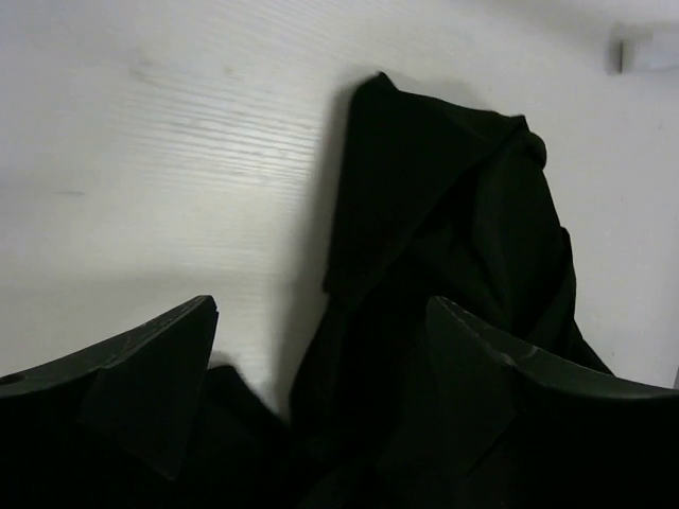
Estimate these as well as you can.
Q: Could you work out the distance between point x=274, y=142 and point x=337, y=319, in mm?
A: roughly 109mm
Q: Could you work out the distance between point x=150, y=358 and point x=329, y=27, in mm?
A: roughly 210mm
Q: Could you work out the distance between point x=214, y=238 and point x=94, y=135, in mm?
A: roughly 74mm
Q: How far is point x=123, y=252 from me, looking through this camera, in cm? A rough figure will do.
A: roughly 21cm
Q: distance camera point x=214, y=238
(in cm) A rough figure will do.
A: roughly 23cm
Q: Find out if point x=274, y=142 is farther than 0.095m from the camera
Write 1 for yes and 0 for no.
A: 1
